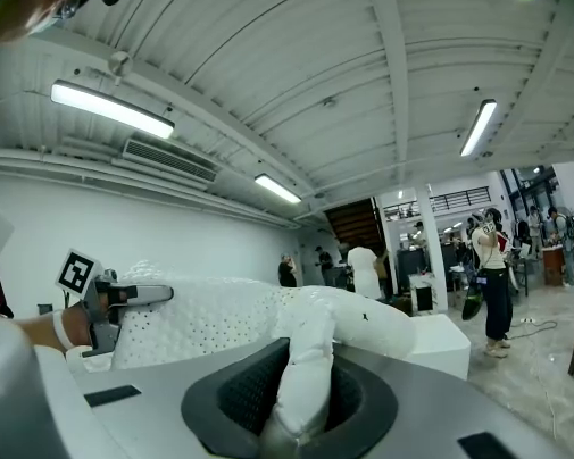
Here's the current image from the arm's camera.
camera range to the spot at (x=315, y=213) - 13 feet.
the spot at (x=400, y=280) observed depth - 10 feet.
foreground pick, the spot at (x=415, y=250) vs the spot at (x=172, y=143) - The spot at (x=172, y=143).
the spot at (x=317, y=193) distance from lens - 10 feet.
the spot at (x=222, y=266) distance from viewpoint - 10 feet.
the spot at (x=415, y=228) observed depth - 10 feet.
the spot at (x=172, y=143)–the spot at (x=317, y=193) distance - 7 feet.
